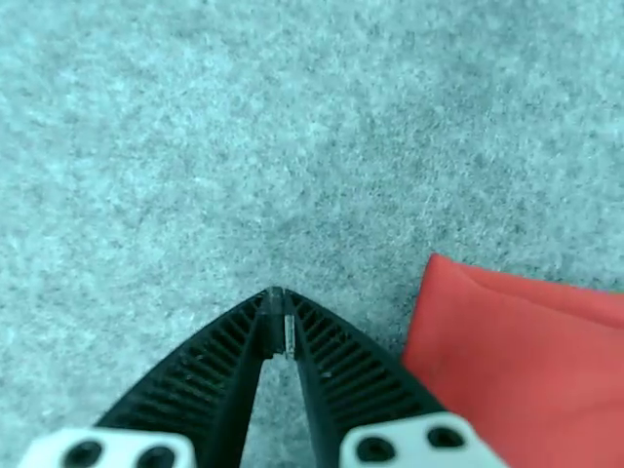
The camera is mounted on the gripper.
Operator: Between the spot at (306, 154) and the spot at (332, 400), which is further from where the shot was taken?
Robot: the spot at (306, 154)
Operator: Work out how far the spot at (88, 292) is from the spot at (306, 154). I need it in mm.
Robot: approx. 70mm
Operator: How far from the camera would you say the spot at (88, 292) is in mm?
Robot: approx. 120mm
